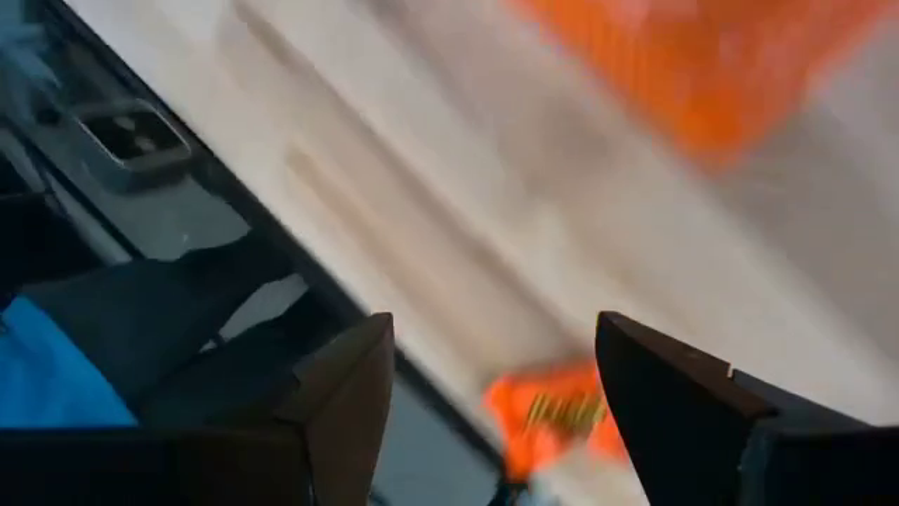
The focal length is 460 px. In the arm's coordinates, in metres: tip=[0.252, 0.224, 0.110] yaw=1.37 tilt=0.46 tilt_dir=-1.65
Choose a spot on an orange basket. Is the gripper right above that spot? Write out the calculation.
Orange basket: pixel (712, 62)
Where the gripper would land: (596, 203)
Gap right in the image ≈ 0.035 m
Gap up in the image ≈ 0.059 m
Image right, in the arm's axes = (cos(yaw), sin(yaw)) = (cos(1.37), sin(1.37)) = (0.199, 0.980)
Image up, in the arm's axes = (-sin(yaw), cos(yaw)) = (-0.980, 0.199)
Move = gap right × image right + gap up × image up = 0.035 × (0.199, 0.980) + 0.059 × (-0.980, 0.199) = (-0.051, 0.046) m
New position = tip + move = (0.252, 0.224) + (-0.051, 0.046) = (0.201, 0.270) m
Distance to move = √((-0.051)² + 0.046²) = 0.069 m
Lined up (within 0.02 m)? 0.069 ≥ 0.02, so no
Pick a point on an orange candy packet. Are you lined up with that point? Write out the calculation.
Orange candy packet: pixel (548, 406)
Where the gripper would land: (596, 203)
Gap right in the image ≈ -0.009 m
Gap up in the image ≈ -0.108 m
Image right, in the arm's axes = (cos(yaw), sin(yaw)) = (cos(1.37), sin(1.37)) = (0.199, 0.980)
Image up, in the arm's axes = (-sin(yaw), cos(yaw)) = (-0.980, 0.199)
Move = gap right × image right + gap up × image up = -0.009 × (0.199, 0.980) + (-0.108) × (-0.980, 0.199) = (0.104, -0.030) m
New position = tip + move = (0.252, 0.224) + (0.104, -0.030) = (0.356, 0.194) m
Distance to move = √(0.104² + (-0.030)²) = 0.108 m
Lined up (within 0.02 m)? 0.108 ≥ 0.02, so no
